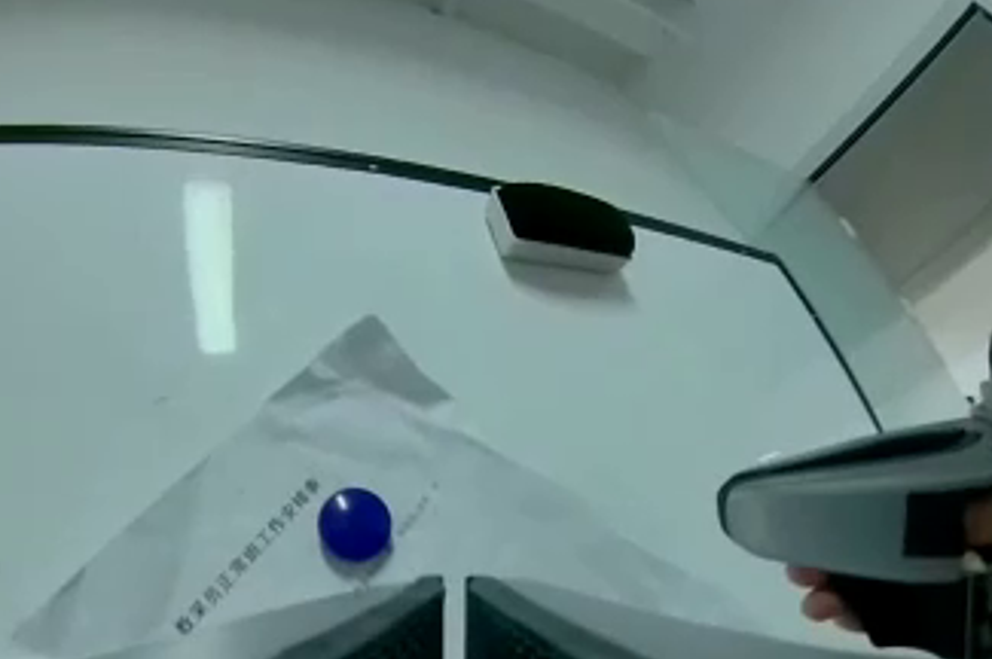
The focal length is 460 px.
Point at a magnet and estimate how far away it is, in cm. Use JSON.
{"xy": [355, 523], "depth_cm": 17.0}
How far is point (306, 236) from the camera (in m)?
0.26
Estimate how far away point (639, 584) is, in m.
0.21
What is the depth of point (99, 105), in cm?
65.7
